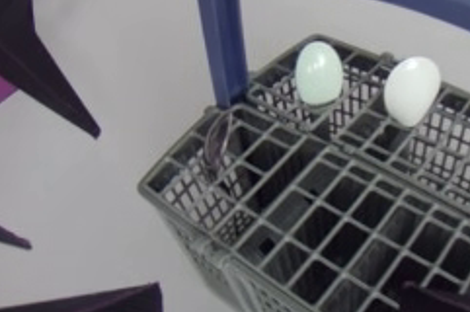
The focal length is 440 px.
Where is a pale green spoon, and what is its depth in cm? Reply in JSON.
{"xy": [318, 67], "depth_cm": 21.1}
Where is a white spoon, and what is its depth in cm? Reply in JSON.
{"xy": [412, 88], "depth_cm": 18.2}
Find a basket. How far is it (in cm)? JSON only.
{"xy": [344, 223], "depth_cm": 17.9}
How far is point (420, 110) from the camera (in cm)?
19.4
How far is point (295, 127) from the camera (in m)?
0.22
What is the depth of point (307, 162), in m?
0.21
